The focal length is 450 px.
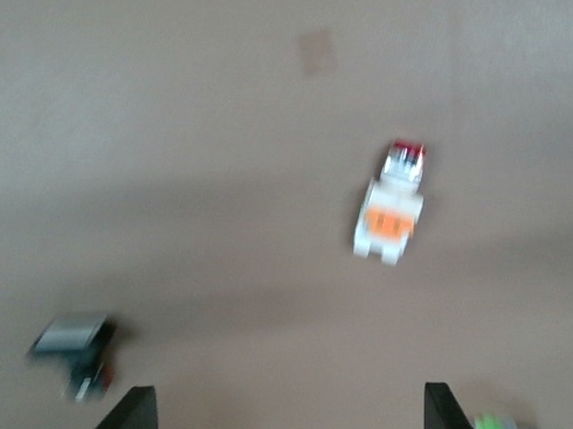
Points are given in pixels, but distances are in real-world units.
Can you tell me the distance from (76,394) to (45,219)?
0.142m

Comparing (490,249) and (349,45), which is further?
(490,249)

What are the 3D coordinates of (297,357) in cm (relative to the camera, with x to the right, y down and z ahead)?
(0.9, 11.6, 36.6)

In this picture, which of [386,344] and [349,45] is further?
[386,344]

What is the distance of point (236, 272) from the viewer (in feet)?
1.163

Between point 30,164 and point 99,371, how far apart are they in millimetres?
169

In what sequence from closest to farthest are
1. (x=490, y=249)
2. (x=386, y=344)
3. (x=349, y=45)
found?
(x=349, y=45), (x=490, y=249), (x=386, y=344)

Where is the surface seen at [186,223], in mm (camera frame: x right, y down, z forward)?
(-75, 7, 349)

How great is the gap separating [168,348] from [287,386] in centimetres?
10.1

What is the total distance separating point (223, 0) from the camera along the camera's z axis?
31.3cm

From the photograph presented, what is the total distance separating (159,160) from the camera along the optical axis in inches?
13.40

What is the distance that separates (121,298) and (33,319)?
75mm

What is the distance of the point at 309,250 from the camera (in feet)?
1.135

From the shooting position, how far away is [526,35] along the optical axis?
30.1 centimetres

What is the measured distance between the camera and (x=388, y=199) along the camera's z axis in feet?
1.024

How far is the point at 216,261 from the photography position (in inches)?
13.92

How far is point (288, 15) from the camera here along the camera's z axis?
312 millimetres
